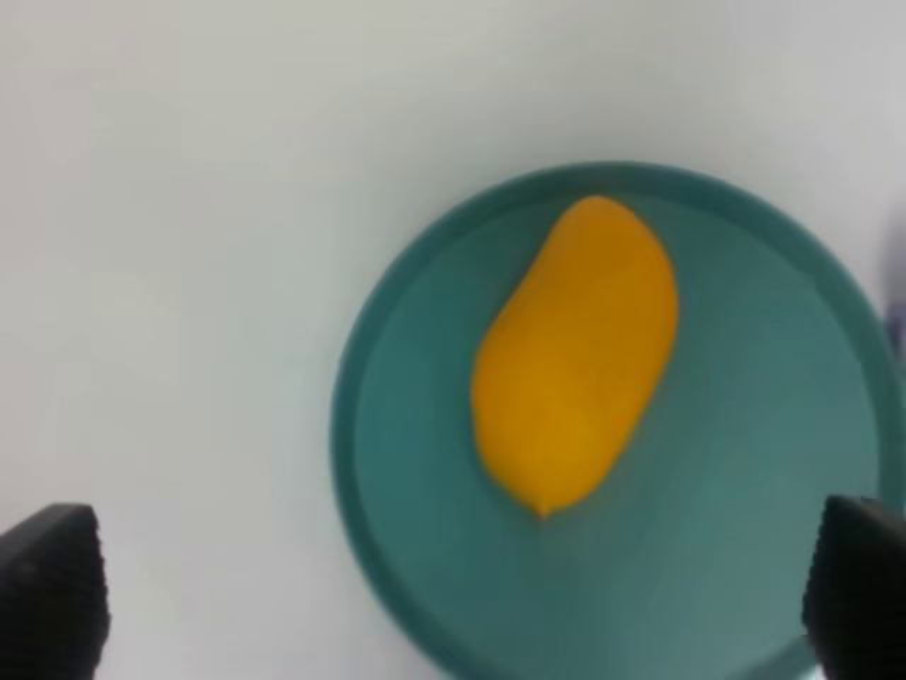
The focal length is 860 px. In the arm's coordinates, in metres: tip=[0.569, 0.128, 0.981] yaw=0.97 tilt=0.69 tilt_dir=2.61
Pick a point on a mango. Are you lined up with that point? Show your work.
Mango: pixel (574, 356)
Where the gripper would land if it went straight down: (478, 585)
Offset right in the picture ≈ 0.035 m
Offset up in the picture ≈ 0.073 m
Picture right, in the arm's axes = (cos(yaw), sin(yaw)) = (cos(0.97), sin(0.97)) = (0.565, 0.825)
Picture up, in the arm's axes = (-sin(yaw), cos(yaw)) = (-0.825, 0.565)
Move = offset right × picture right + offset up × picture up = 0.035 × (0.565, 0.825) + 0.073 × (-0.825, 0.565) = (-0.040, 0.070) m
New position = tip + move = (0.569, 0.128) + (-0.040, 0.070) = (0.529, 0.198) m
Distance to move = √((-0.040)² + 0.070²) = 0.081 m
Lined up (within 0.02 m)? 0.081 ≥ 0.02, so no
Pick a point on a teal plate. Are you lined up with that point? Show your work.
Teal plate: pixel (765, 342)
Where the gripper would land if it went straight down: (478, 585)
Offset right in the picture ≈ 0.118 m
Offset up in the picture ≈ 0.094 m
Picture right, in the arm's axes = (cos(yaw), sin(yaw)) = (cos(0.97), sin(0.97)) = (0.565, 0.825)
Picture up, in the arm's axes = (-sin(yaw), cos(yaw)) = (-0.825, 0.565)
Move = offset right × picture right + offset up × picture up = 0.118 × (0.565, 0.825) + 0.094 × (-0.825, 0.565) = (-0.011, 0.150) m
New position = tip + move = (0.569, 0.128) + (-0.011, 0.150) = (0.558, 0.278) m
Distance to move = √((-0.011)² + 0.150²) = 0.150 m
Lined up (within 0.02 m)? 0.150 ≥ 0.02, so no
